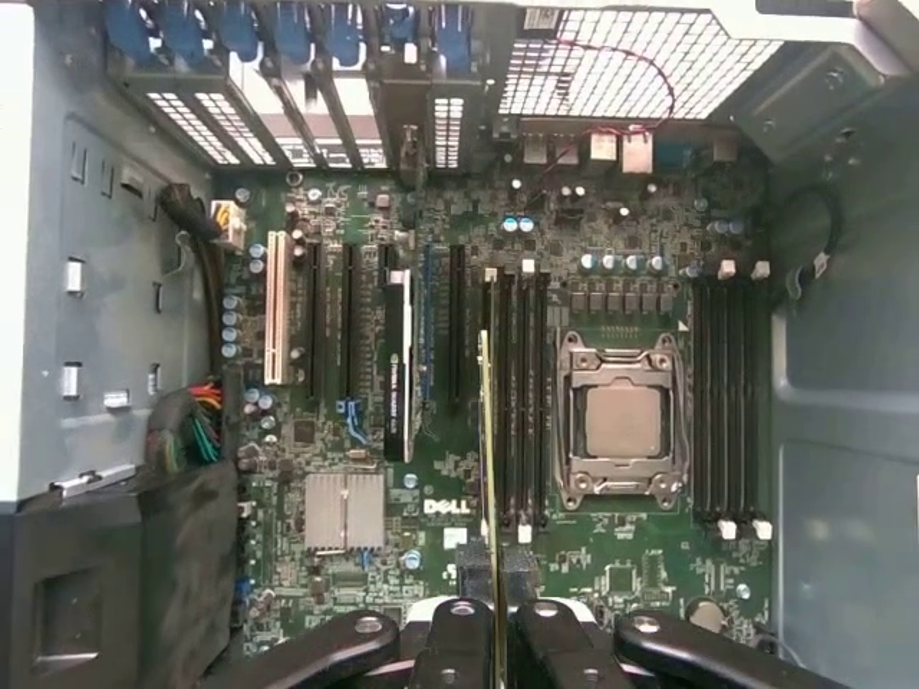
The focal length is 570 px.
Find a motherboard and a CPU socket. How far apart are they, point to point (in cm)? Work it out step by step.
Motherboard: pixel (365, 286), depth ≈ 33.0 cm
CPU socket: pixel (621, 419), depth ≈ 32.5 cm
Offset across the image ≈ 16.5 cm
Depth offset = 33.0 − 32.5 = 0.5 cm
Straight-line distance = √(offset across the image² + depth offset²) = √(16.5² + 0.5²) = 16.5 cm
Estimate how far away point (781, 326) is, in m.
0.332
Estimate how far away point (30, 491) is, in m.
0.186
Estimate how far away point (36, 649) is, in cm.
18.7
